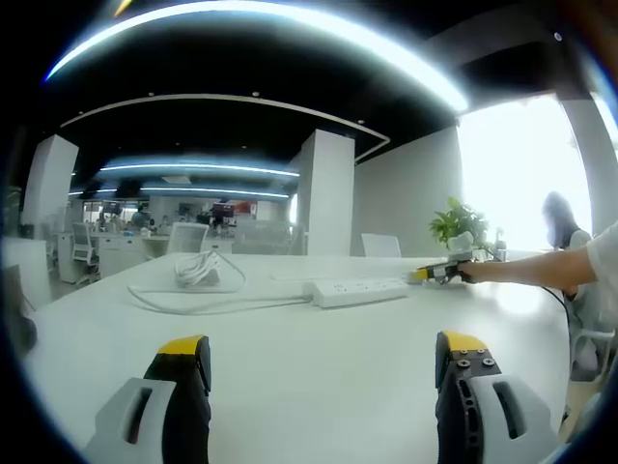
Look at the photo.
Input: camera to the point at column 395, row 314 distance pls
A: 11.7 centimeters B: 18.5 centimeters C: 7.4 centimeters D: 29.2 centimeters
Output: D
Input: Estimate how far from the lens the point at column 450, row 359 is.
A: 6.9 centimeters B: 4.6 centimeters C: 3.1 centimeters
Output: A
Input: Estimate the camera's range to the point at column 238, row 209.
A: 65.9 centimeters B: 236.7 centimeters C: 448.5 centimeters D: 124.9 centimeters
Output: C
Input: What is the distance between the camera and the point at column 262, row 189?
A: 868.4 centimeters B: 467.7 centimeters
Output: B
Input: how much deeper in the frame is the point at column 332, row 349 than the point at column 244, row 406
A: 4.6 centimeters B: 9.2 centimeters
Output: B
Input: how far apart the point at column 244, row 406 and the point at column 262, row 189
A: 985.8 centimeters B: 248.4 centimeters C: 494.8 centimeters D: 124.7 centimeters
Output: C
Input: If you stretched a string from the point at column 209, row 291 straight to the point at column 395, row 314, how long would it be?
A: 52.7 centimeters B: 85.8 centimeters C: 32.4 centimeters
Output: C
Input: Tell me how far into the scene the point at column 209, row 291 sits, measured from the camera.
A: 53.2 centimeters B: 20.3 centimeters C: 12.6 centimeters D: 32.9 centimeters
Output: D
